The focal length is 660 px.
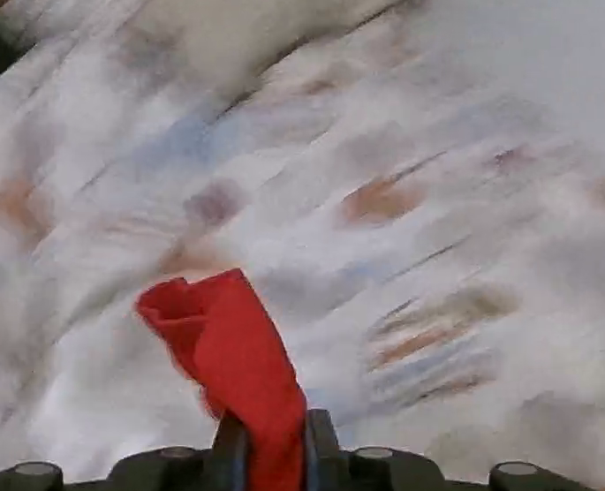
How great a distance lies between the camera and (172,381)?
1.058 ft

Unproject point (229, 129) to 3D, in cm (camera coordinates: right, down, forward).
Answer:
(-6.3, -10.0, 55.9)

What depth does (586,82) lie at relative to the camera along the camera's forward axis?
1397mm

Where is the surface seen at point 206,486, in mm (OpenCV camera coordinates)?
(-15, 39, 100)

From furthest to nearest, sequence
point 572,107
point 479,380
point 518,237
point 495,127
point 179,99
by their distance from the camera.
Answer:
point 572,107
point 495,127
point 179,99
point 518,237
point 479,380

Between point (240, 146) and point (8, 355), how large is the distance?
0.308 meters

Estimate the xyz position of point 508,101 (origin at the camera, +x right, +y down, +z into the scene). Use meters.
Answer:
(0.236, -0.166, 0.716)

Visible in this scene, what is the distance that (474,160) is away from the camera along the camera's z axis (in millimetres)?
573

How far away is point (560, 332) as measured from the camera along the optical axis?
0.384m

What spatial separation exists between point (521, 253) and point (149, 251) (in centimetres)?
25.2

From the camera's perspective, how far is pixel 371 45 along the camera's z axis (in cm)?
69.5

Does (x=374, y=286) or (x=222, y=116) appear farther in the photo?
(x=222, y=116)

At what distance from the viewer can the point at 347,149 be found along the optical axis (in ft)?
1.790

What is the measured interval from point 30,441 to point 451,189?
37.1cm

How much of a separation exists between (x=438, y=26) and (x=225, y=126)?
1.273 metres

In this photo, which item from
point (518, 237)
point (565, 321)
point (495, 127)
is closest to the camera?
point (565, 321)

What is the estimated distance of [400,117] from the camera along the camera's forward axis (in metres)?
0.603

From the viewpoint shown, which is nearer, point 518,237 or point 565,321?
point 565,321

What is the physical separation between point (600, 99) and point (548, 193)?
96.6 centimetres

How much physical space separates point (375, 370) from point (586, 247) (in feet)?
0.948

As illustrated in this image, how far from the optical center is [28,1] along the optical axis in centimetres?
64.2

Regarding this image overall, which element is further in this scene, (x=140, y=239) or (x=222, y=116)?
(x=222, y=116)

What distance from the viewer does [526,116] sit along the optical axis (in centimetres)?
69.6
